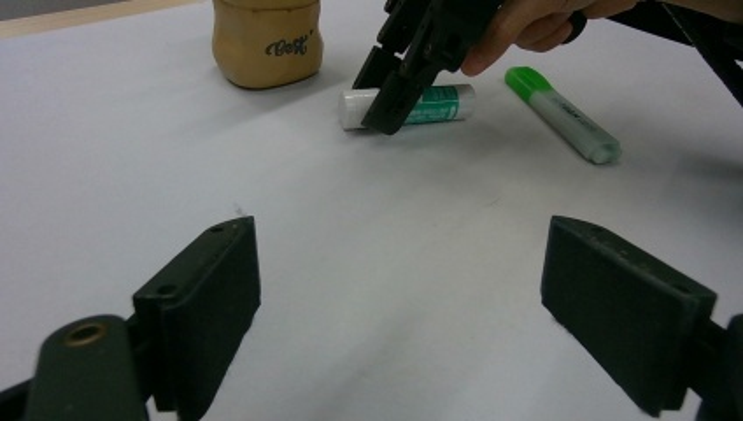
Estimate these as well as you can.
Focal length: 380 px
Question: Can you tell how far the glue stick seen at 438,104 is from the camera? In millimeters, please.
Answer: Around 267 mm.

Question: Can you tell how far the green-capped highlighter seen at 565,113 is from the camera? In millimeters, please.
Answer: Around 286 mm.

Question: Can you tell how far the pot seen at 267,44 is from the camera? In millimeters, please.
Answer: Around 265 mm.

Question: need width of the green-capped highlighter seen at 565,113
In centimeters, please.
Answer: The green-capped highlighter seen at 565,113: about 2.3 cm.

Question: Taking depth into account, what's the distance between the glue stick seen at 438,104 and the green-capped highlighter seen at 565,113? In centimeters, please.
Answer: 10.1 cm

